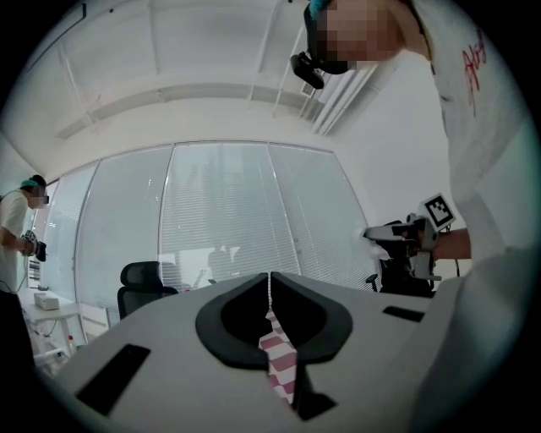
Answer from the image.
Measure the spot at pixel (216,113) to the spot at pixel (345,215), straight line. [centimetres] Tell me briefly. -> It's about 221 centimeters.
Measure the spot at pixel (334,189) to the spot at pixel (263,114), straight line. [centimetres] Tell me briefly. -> It's about 159 centimeters.
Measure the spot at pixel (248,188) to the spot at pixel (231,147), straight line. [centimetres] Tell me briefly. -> It's about 58 centimeters.
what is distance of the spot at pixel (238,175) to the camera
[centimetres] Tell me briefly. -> Maybe 120 centimeters.
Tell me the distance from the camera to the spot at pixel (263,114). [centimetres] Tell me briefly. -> Roughly 171 centimeters from the viewpoint.
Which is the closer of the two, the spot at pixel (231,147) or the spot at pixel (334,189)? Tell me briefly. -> The spot at pixel (231,147) is the nearer one.
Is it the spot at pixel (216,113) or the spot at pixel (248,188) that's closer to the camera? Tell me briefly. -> The spot at pixel (248,188), by the look of it.
